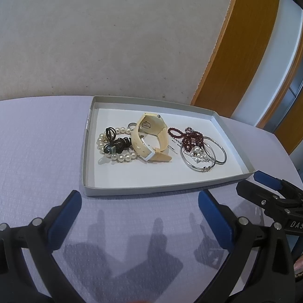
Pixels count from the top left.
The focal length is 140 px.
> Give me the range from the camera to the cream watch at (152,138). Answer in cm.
Around 24.9 centimeters.
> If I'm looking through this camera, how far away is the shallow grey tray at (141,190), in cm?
Around 16.1 centimeters.
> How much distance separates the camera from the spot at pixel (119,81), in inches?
Around 11.9 inches.
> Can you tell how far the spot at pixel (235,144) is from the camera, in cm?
Around 28.6 centimeters.
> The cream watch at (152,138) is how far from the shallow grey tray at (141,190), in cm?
Around 11.2 centimeters.
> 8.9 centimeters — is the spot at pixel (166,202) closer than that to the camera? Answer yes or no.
No.
